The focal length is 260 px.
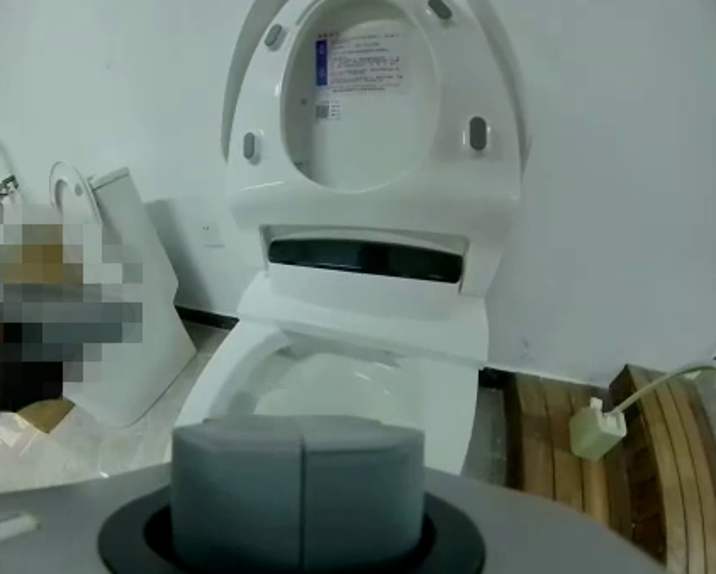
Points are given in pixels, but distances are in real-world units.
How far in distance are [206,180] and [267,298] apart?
0.45 meters

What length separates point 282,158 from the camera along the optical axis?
33.5cm

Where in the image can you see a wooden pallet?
(640, 483)

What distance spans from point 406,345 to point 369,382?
0.15 meters

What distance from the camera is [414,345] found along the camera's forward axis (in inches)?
14.26

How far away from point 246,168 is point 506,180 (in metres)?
0.34

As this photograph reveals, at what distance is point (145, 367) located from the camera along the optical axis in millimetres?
628

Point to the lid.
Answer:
[379, 68]

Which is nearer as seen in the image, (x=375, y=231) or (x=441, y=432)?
(x=441, y=432)

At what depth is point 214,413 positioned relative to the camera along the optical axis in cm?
28.9

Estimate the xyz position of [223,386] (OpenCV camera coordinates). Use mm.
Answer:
(-195, 144, 318)

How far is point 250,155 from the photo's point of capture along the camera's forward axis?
0.33 metres

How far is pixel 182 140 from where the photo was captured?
545 mm

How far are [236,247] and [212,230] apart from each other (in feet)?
0.31

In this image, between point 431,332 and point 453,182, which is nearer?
point 453,182

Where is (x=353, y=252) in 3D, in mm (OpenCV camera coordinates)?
(-6, -52, 385)

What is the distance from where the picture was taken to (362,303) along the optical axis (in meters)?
0.39

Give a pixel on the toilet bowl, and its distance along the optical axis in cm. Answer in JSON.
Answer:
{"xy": [323, 382], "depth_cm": 48.1}

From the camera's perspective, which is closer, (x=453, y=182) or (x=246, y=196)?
(x=453, y=182)

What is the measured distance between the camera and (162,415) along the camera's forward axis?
638 mm
